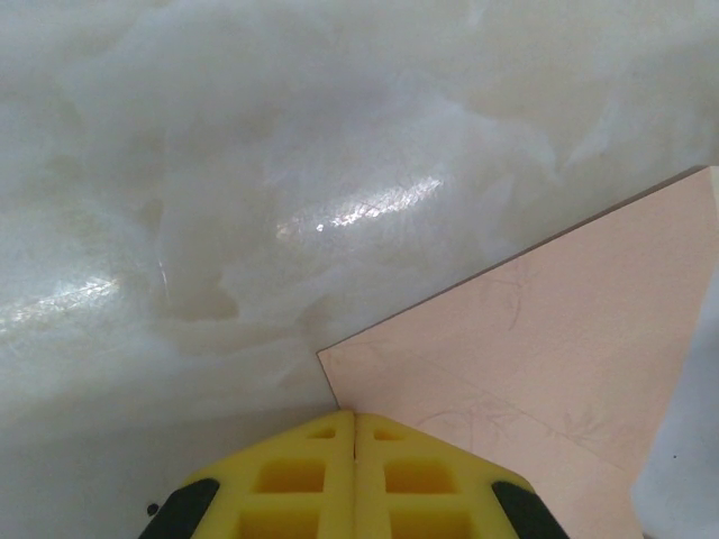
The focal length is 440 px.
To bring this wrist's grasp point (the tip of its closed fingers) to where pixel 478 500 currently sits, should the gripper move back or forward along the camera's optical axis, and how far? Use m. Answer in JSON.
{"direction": "back", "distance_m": 0.033}

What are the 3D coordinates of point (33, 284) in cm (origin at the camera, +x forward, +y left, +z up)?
(7.2, 5.3, -0.2)

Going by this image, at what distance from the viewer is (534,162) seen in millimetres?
100

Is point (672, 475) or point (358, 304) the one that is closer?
point (358, 304)

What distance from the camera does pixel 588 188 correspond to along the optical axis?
0.11 meters

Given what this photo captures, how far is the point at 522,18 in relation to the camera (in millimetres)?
95

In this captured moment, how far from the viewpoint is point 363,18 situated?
0.08 meters

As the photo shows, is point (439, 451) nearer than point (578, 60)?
Yes

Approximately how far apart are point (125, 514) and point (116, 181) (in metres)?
0.06

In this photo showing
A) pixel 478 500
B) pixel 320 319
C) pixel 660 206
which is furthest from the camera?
pixel 660 206

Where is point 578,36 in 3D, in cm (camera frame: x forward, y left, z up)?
(10.0, -5.2, 5.4)

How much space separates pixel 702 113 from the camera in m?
0.12

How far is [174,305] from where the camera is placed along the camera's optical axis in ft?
0.26

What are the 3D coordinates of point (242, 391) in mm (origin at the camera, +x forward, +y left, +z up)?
(86, 21, -23)

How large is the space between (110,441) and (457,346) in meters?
0.07

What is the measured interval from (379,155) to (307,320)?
0.118ft

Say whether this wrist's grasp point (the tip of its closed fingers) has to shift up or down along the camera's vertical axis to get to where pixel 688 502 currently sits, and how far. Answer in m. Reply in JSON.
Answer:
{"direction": "down", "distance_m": 0.035}

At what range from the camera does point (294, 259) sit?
8.6cm

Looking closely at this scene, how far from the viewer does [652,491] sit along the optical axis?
0.413 feet

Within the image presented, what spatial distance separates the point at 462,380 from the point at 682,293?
7.1 centimetres

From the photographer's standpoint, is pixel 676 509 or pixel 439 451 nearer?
pixel 439 451

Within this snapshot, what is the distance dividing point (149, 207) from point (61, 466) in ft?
0.16

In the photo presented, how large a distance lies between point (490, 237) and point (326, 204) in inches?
1.52

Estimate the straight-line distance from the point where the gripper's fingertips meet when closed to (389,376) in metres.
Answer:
0.01

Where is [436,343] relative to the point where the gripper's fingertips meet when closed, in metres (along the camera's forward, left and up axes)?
(0.004, -0.018, 0.019)

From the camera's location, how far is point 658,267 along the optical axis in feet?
0.38

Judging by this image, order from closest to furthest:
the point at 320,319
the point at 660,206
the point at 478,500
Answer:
the point at 478,500 < the point at 320,319 < the point at 660,206
